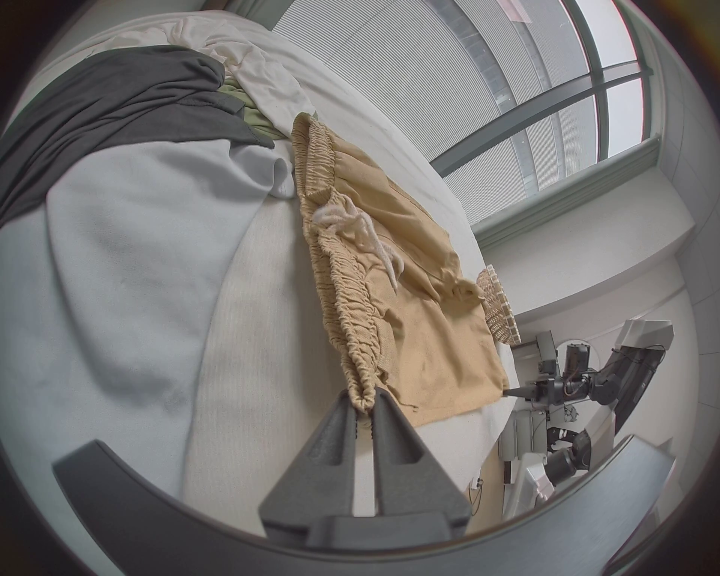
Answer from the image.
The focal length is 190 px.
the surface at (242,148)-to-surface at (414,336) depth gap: 3.8 in
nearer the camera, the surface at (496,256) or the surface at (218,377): The surface at (218,377)
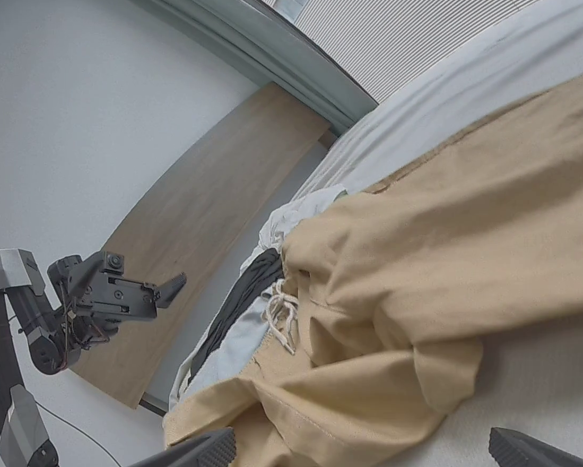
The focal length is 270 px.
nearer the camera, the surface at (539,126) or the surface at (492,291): The surface at (492,291)
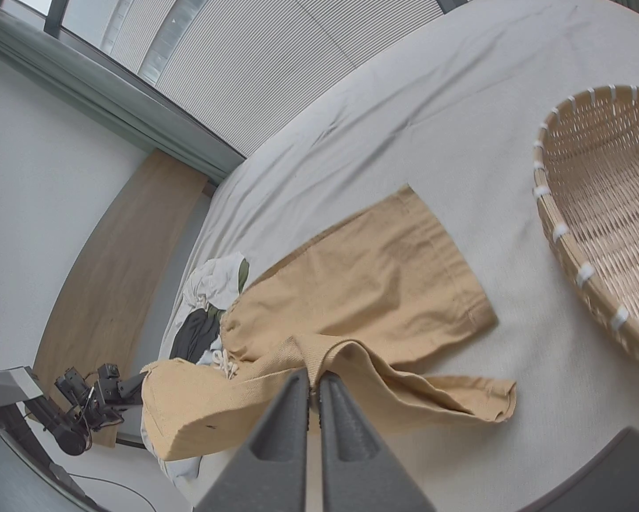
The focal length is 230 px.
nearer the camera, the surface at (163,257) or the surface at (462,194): The surface at (462,194)
